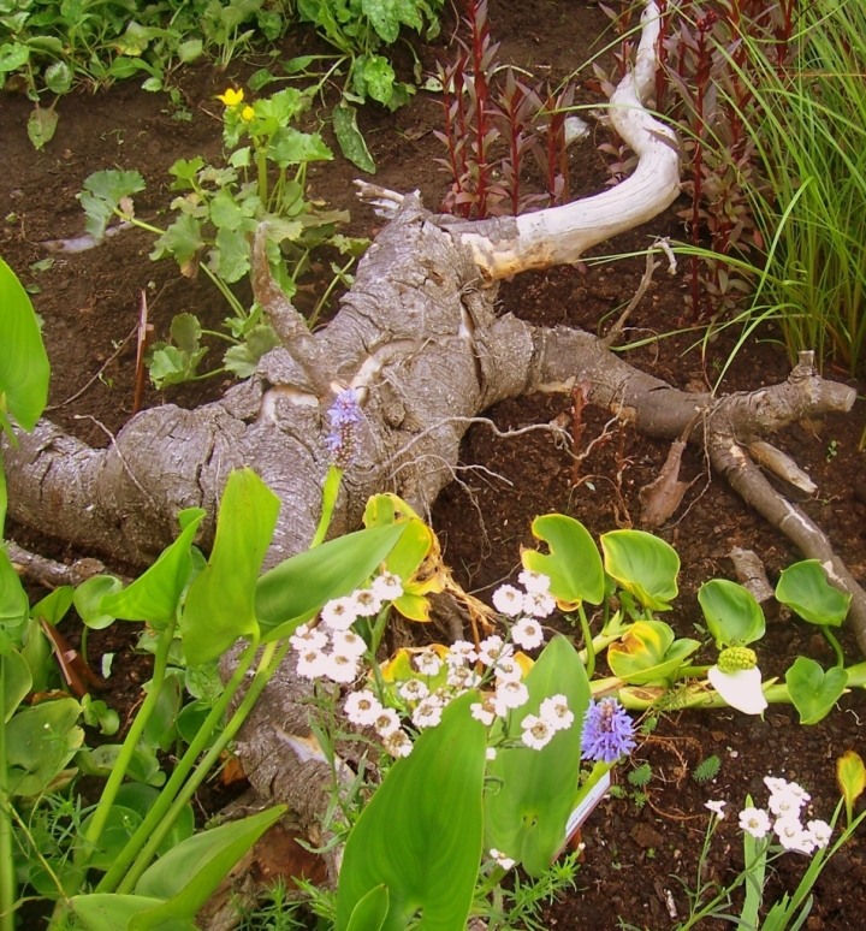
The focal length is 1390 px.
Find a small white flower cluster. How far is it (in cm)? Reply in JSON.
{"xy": [782, 818], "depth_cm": 78.4}
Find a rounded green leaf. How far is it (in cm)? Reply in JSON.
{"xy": [567, 559], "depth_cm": 100.0}
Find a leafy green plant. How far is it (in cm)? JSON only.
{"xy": [233, 227], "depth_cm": 128.9}
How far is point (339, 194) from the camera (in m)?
1.53
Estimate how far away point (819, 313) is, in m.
1.24
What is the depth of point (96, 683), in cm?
106.7
